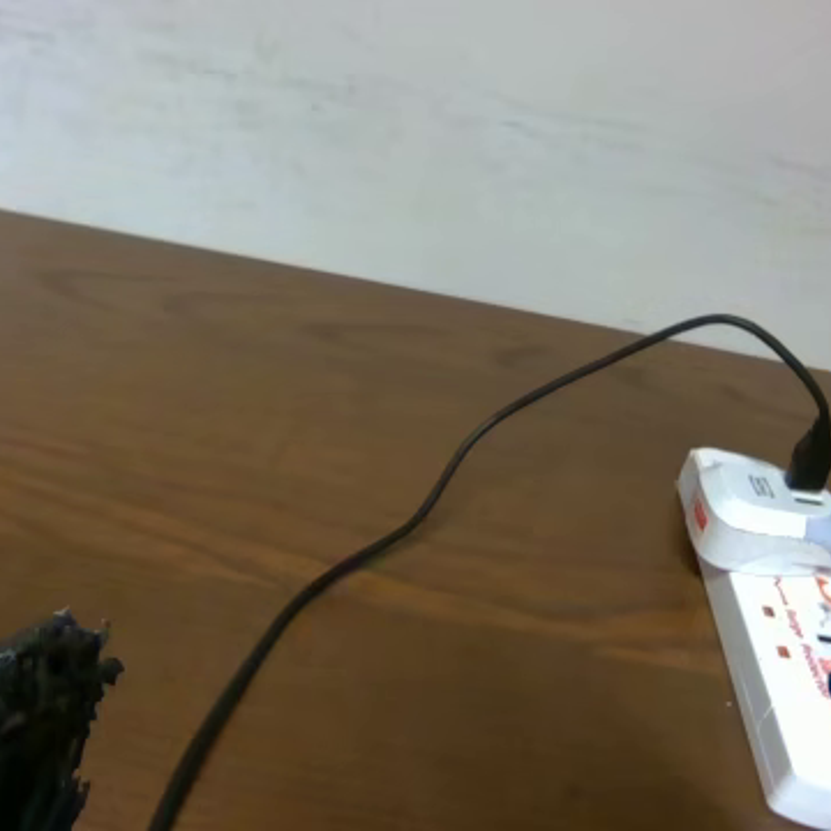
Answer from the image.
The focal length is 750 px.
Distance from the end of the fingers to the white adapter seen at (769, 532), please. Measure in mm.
The gap between the jaw tips and the white adapter seen at (769, 532) is about 273 millimetres.
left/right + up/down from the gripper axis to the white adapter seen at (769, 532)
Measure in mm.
Aligning the claw with the white adapter seen at (769, 532) in gripper coordinates takes 138 millimetres to the right and 113 millimetres down.
